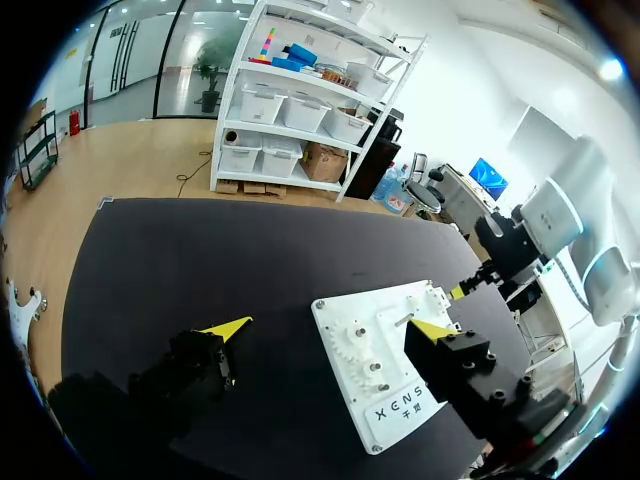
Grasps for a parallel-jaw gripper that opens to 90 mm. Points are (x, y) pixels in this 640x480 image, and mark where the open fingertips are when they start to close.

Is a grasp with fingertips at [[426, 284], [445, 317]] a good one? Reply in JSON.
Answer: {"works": true}

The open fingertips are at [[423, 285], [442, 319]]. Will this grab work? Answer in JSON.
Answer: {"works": false, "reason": "slips"}

